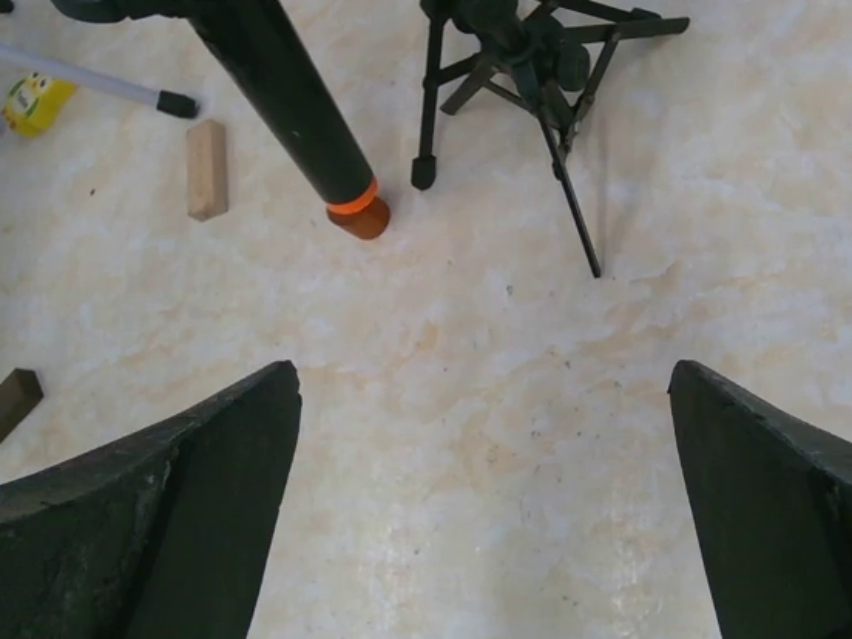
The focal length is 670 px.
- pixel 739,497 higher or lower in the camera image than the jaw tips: lower
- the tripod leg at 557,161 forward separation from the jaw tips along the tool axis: 0.184 meters
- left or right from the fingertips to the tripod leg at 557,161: right
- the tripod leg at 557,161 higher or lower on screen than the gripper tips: higher
